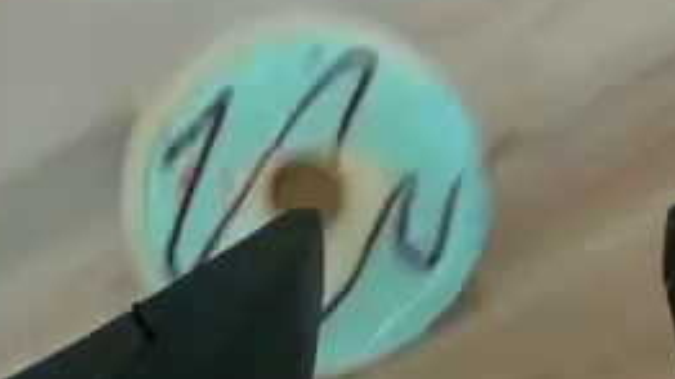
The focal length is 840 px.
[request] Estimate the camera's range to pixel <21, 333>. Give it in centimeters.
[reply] ~21.9 cm
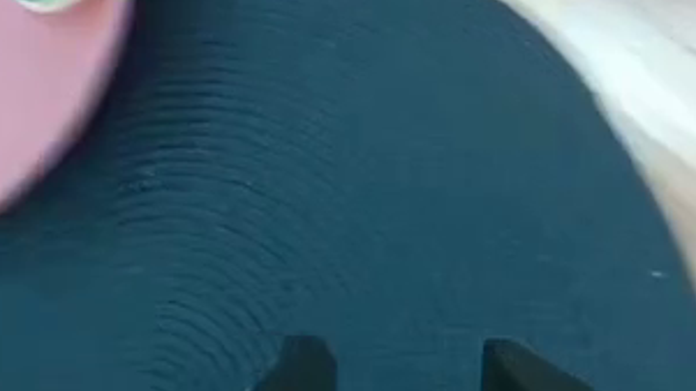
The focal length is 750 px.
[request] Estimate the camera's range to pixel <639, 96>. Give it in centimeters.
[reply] ~24.5 cm
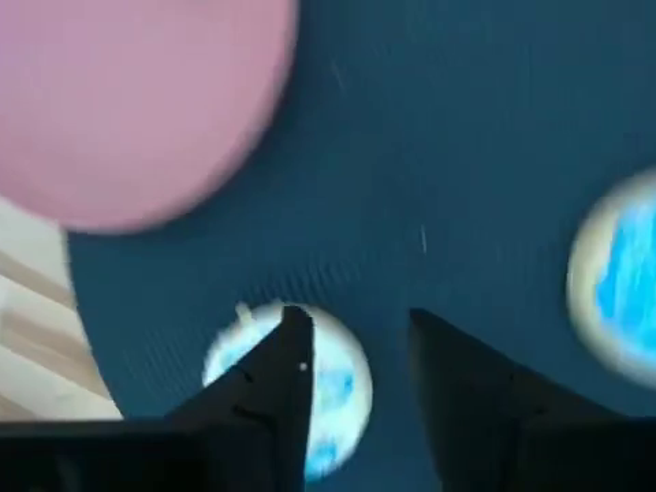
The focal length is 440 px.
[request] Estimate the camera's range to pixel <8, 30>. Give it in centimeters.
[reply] ~22.2 cm
